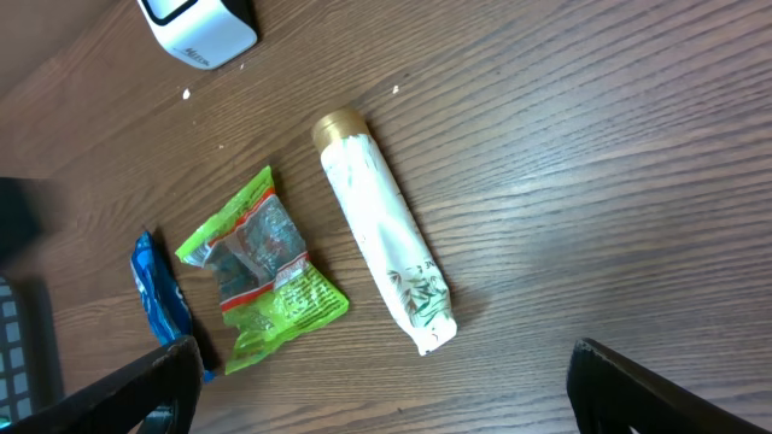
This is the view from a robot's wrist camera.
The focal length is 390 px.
| claw tip to the blue packet distance | 431 mm |
